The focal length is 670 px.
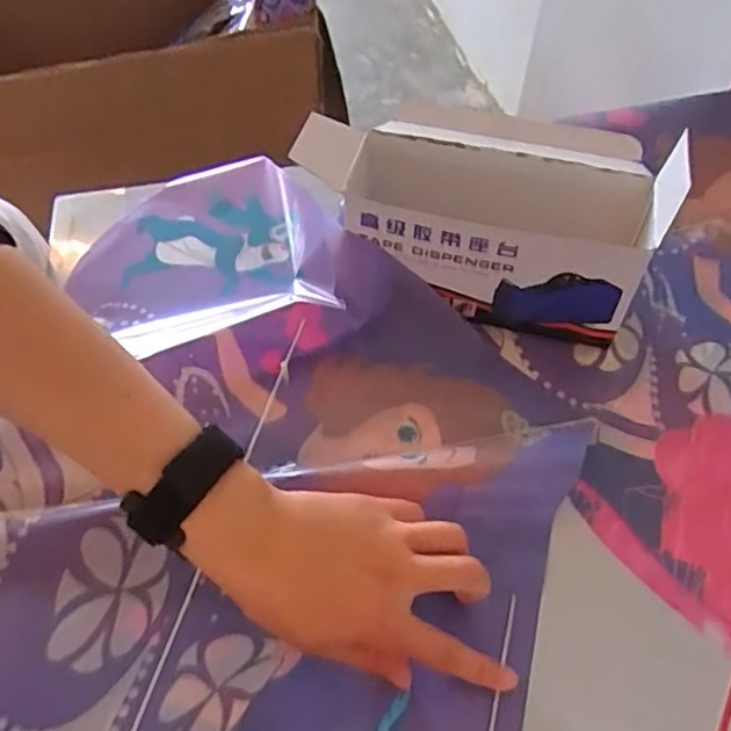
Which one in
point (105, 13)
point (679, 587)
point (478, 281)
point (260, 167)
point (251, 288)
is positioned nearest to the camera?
point (679, 587)

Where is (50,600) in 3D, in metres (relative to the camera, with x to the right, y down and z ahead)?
(-0.183, 0.137, 0.390)

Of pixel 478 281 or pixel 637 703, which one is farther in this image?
pixel 478 281

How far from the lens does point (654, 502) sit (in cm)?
43.2

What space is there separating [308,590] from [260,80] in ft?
2.94

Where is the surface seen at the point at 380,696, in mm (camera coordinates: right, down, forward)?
(8, 177, 358)

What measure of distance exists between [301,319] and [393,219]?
9.9 cm

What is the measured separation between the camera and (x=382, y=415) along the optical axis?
0.47m

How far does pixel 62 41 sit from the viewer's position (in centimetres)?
154.0

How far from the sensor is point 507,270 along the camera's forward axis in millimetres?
474

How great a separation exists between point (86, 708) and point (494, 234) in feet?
1.21

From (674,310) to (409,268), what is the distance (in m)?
0.22

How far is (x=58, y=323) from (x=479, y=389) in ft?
0.96

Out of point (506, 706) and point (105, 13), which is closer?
point (506, 706)

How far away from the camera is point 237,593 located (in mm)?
331

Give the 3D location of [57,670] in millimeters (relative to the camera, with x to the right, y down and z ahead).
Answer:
(-169, 167, 368)

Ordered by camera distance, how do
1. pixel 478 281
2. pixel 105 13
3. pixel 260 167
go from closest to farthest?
pixel 478 281 → pixel 260 167 → pixel 105 13

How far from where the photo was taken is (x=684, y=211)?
1.933 feet

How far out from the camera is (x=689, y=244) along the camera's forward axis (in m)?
0.57

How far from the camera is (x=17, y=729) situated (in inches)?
13.67

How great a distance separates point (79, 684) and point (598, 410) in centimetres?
36.7

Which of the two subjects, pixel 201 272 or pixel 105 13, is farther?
pixel 105 13

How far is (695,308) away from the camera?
53.8 cm
